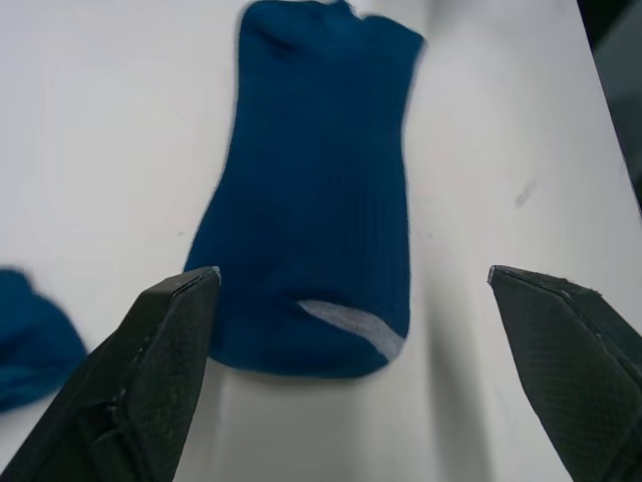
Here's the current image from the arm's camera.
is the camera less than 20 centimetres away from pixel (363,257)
Yes
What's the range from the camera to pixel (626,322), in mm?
About 65 millimetres
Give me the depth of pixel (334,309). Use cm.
About 11.5 centimetres
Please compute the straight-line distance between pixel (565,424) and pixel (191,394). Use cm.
About 7.1 centimetres
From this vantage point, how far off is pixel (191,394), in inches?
About 3.1 inches
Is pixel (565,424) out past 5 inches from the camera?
No
